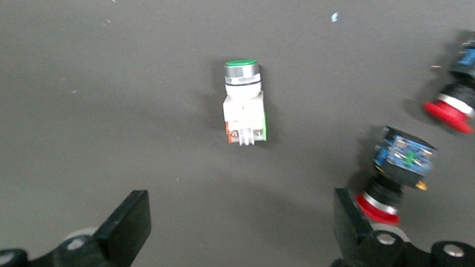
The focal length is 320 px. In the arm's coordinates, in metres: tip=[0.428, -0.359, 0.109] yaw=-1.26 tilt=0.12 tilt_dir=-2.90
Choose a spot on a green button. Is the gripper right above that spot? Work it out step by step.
Green button: at (244, 102)
Going straight down, the gripper lands at: (251, 135)
Offset right in the picture ≈ -0.003 m
Offset up in the picture ≈ 0.038 m
Picture right, in the arm's axes = (cos(yaw), sin(yaw)) = (cos(-1.26), sin(-1.26)) = (0.306, -0.952)
Picture up, in the arm's axes = (-sin(yaw), cos(yaw)) = (0.952, 0.306)
Move = offset right × picture right + offset up × picture up = -0.003 × (0.306, -0.952) + 0.038 × (0.952, 0.306) = (0.035, 0.014) m
Target = tip + move = (0.428, -0.359) + (0.035, 0.014) = (0.463, -0.345) m
Distance to move = √(0.035² + 0.014²) = 0.038 m
Lined up (within 0.02 m)? 0.038 ≥ 0.02, so no
